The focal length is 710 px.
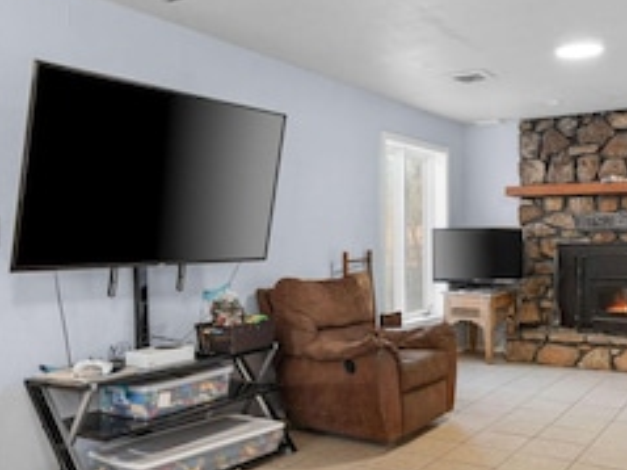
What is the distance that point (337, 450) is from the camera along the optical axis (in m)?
3.91

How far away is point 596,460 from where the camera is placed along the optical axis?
358 cm

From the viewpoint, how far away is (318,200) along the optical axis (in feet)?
16.1

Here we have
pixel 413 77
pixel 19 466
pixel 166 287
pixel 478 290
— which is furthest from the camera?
pixel 478 290

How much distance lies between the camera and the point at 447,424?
14.4ft

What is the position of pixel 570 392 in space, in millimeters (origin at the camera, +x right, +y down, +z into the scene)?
(1911, 1158, 5100)

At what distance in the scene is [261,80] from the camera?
435 cm

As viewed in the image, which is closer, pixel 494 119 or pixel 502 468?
pixel 502 468

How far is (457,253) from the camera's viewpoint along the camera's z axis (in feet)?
21.3

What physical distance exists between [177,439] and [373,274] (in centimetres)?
236

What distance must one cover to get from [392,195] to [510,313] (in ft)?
5.17

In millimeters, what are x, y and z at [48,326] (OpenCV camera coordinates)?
(-1156, 406, 3246)

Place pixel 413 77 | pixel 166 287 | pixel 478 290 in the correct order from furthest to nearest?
pixel 478 290 → pixel 413 77 → pixel 166 287

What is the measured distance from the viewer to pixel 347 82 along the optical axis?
5.07 meters

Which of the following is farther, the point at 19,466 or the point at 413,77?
the point at 413,77

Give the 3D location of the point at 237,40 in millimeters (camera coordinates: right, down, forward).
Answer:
(-410, -1096, 4039)

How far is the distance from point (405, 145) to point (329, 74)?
1.45 m

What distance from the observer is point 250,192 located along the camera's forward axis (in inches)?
153

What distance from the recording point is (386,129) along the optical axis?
18.6 ft

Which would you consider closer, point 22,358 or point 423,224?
point 22,358

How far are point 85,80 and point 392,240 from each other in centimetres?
367

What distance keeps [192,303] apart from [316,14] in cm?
167

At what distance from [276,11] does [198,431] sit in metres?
2.11
